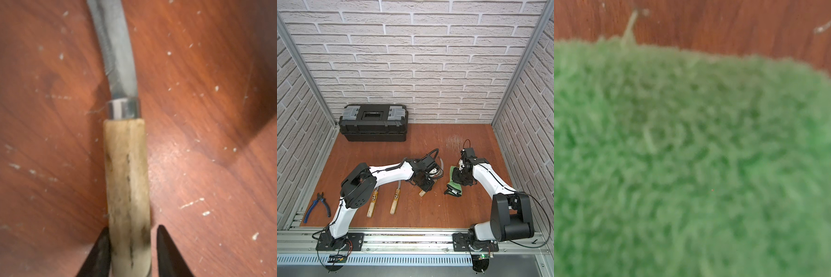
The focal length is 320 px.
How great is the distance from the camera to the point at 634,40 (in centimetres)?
12.1

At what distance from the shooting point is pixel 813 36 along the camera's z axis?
0.126 m

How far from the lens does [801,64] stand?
5.07 inches

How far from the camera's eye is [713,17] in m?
0.122

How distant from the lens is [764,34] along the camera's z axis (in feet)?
0.409

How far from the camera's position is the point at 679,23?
12.1cm

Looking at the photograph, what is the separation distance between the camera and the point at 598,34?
120 millimetres

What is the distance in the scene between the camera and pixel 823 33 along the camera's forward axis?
126mm

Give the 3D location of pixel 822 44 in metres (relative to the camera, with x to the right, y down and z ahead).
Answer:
(0.040, -0.029, 0.127)

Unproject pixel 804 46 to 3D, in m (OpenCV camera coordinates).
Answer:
(0.035, -0.029, 0.127)

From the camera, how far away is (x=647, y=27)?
121 mm
